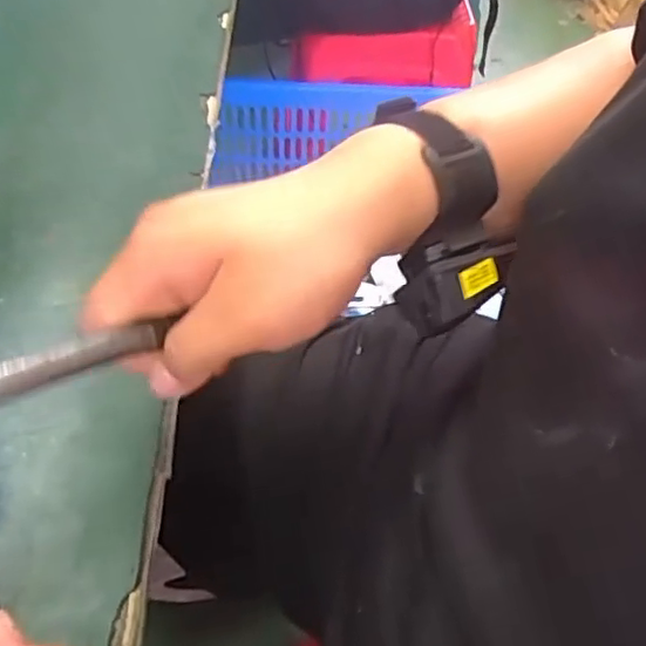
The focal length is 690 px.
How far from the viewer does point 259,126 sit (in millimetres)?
1098

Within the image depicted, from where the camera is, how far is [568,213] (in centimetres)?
26.6

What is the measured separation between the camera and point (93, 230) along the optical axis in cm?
42.4

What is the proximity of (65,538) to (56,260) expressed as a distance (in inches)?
6.28

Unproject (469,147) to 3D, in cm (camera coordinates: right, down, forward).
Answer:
(6.7, -8.1, 30.2)

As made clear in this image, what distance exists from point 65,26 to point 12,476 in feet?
1.38

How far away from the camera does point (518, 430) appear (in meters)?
0.29

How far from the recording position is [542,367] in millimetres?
287

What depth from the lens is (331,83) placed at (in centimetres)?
106.9

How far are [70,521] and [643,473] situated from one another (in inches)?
9.54

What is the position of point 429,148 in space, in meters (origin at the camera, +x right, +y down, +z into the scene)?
(0.048, -0.079, 0.298)

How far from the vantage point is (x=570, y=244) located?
263 mm

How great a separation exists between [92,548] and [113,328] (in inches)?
4.17

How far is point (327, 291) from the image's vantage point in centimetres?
26.8

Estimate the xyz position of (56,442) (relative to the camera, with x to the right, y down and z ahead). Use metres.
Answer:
(-0.125, 0.054, 0.342)

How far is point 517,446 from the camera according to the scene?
0.28 metres

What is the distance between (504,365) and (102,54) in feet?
1.47
